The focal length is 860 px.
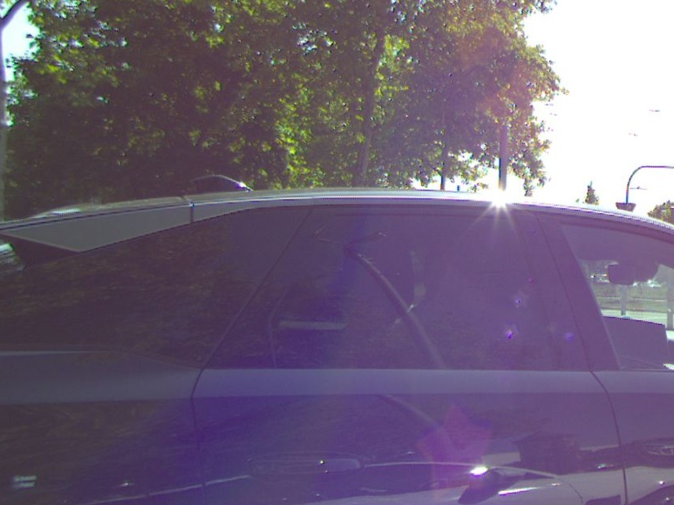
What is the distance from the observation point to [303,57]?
20733mm

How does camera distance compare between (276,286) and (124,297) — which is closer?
(124,297)

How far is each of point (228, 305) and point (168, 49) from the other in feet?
90.9

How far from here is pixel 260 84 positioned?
25.9 meters

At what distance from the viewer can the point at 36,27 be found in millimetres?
19269

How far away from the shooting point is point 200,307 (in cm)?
194

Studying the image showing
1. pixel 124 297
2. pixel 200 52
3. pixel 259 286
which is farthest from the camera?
pixel 200 52

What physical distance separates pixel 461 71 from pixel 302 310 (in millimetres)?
19619

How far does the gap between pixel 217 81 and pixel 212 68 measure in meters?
2.76

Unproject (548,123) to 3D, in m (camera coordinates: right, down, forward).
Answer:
(8.57, -5.08, 34.09)

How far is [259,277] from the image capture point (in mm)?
1956

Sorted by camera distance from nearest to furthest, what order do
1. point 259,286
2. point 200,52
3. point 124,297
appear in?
point 124,297, point 259,286, point 200,52

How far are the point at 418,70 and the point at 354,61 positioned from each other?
2089 millimetres

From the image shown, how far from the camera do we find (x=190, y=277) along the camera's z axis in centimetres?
198

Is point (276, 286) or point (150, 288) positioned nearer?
point (150, 288)

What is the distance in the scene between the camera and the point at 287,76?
97.5ft

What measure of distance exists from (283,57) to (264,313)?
23.7m

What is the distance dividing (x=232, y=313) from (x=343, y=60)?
18537 mm

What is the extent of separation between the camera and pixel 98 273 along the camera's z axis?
1.89 metres

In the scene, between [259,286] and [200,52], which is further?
[200,52]

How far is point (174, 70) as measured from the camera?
2667 cm

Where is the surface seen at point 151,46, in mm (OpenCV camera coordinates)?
(-5118, -5664, 26335)

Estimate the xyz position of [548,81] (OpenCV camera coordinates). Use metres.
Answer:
(6.45, -5.10, 25.76)
